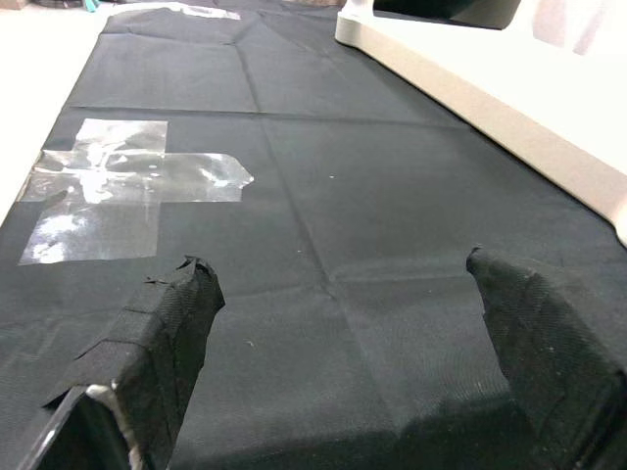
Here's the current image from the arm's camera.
Prompt: For my depth test, please say which of the spot at 606,315 and the spot at 35,260 is the farther object. Reply in plain English.
Response: The spot at 35,260, by depth.

Prompt: Judging from the image, how far is the spot at 35,260 from the spot at 233,128? Reply in plain English.
Response: I get 17.3 centimeters.

Prompt: Depth to the spot at 27,324, please. Reply in plain English.
Response: Maybe 15.6 centimeters.

